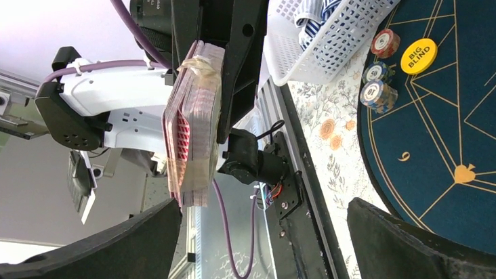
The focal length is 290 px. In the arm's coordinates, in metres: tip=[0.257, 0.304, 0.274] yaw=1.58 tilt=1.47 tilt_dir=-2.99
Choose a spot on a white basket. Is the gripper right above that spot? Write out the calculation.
White basket: pixel (313, 66)
Spot straight below the gripper: (494, 262)
Error right in the image: about -0.133 m
Error up in the image: about 0.348 m
Image right, in the arm's axes = (cos(yaw), sin(yaw)) = (cos(1.58), sin(1.58)) = (-0.009, 1.000)
Image up, in the arm's axes = (-sin(yaw), cos(yaw)) = (-1.000, -0.009)
Move = error right * image right + error up * image up = -0.133 * (-0.009, 1.000) + 0.348 * (-1.000, -0.009) = (-0.347, -0.136) m
Target = tip + move = (0.257, 0.304) + (-0.347, -0.136) = (-0.090, 0.168) m
Length of the move = sqrt((-0.347)^2 + (-0.136)^2) = 0.373 m
Lined up (within 0.02 m)? 0.373 >= 0.02, so no
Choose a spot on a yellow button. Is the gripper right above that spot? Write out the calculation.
Yellow button: pixel (419, 57)
Spot straight below the gripper: (494, 262)
Error right in the image: about 0.008 m (as if seen from straight overhead; perspective puts the point's pixel left of the landing spot)
Error up in the image: about 0.272 m
Image right, in the arm's axes = (cos(yaw), sin(yaw)) = (cos(1.58), sin(1.58)) = (-0.009, 1.000)
Image up, in the arm's axes = (-sin(yaw), cos(yaw)) = (-1.000, -0.009)
Move = error right * image right + error up * image up = 0.008 * (-0.009, 1.000) + 0.272 * (-1.000, -0.009) = (-0.272, 0.006) m
Target = tip + move = (0.257, 0.304) + (-0.272, 0.006) = (-0.015, 0.310) m
Length of the move = sqrt((-0.272)^2 + 0.006^2) = 0.272 m
Lined up (within 0.02 m)? 0.272 >= 0.02, so no
